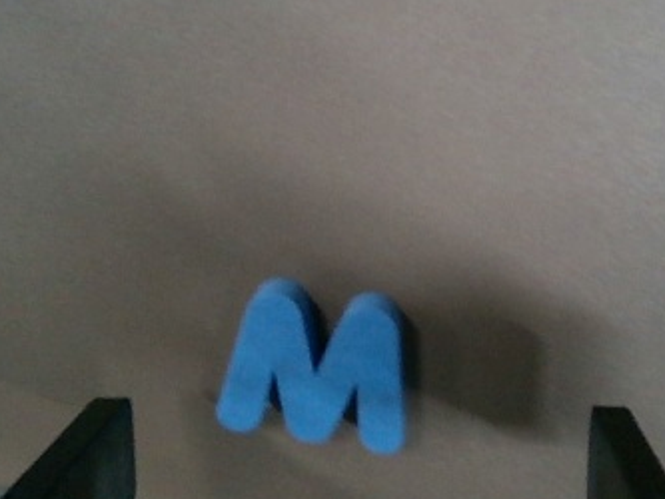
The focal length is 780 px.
[request] What distance lies between the blue letter and the tips of the gripper, in mm?
[reply] 31 mm
